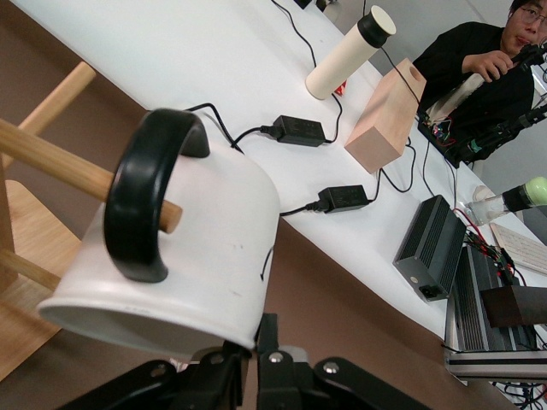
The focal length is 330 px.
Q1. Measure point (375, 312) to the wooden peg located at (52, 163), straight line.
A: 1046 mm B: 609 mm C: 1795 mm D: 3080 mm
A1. B

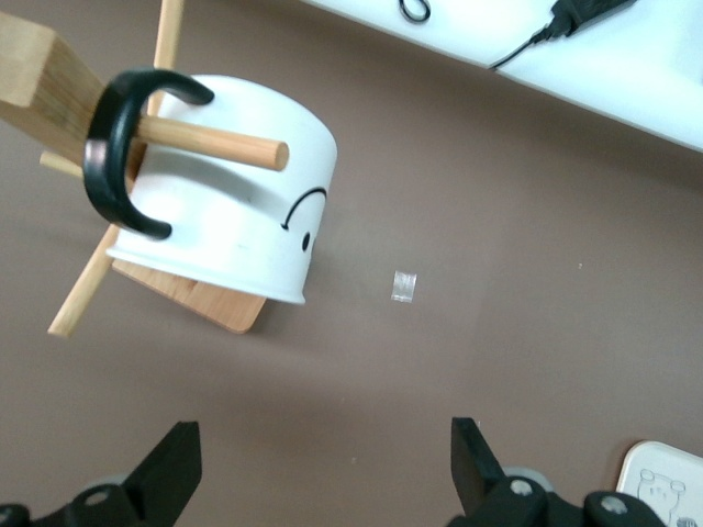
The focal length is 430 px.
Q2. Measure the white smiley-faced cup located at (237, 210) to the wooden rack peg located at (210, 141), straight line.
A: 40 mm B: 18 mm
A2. A

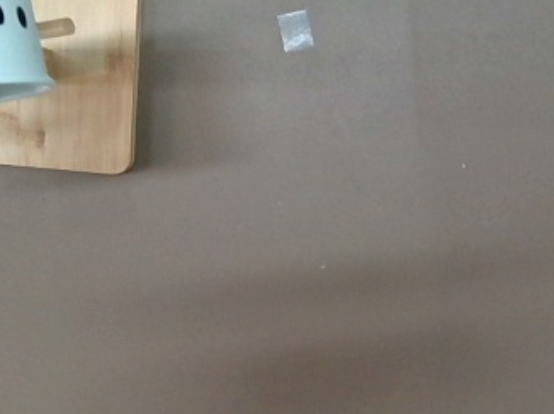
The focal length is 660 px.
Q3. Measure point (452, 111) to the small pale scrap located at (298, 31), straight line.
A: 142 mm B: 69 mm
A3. A

